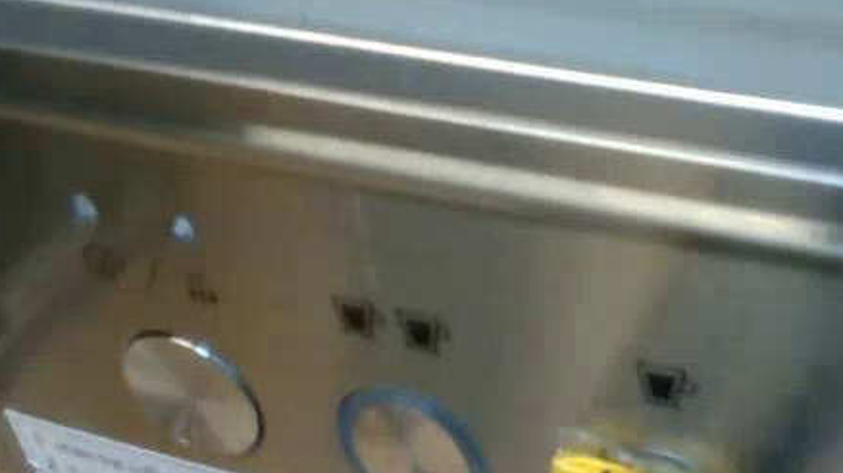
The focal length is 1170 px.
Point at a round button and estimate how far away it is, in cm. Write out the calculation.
Location: (187, 389)
Edges: (136, 336), (249, 449)
Size in pixels = sqrt((249 - 136)^2 + (449 - 336)^2) = 160 px
True size ≈ 1.8 cm
Distance = focal length * true size / size in pixels = 1170 * 1.8 / 160 = 13.2 cm
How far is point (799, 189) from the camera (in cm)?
10.0
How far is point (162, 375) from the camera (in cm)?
13.4
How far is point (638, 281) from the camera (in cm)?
10.9
